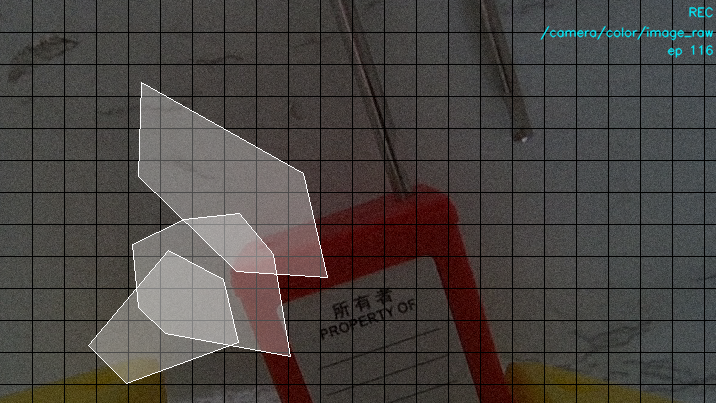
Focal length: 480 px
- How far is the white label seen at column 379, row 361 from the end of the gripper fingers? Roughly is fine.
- 2 cm
